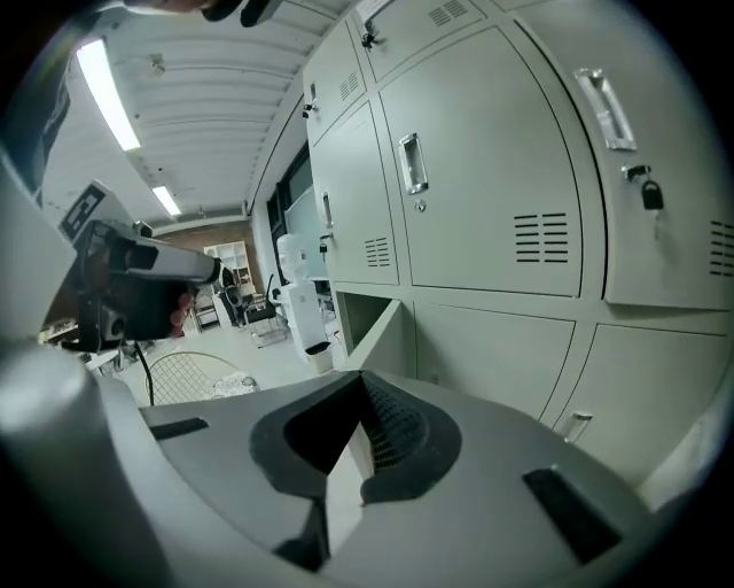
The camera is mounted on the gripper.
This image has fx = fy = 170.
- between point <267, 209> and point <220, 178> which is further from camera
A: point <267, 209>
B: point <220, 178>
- A
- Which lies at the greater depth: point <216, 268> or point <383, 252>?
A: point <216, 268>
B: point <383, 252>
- B
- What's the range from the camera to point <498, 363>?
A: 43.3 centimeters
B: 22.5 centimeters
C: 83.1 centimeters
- B
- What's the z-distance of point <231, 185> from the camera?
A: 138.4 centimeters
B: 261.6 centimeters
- B
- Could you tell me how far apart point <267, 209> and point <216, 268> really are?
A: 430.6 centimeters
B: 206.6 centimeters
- A
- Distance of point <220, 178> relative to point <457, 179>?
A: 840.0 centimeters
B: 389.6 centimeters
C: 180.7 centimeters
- B
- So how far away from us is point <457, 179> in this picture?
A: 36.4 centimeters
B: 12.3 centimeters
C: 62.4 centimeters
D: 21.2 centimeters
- D
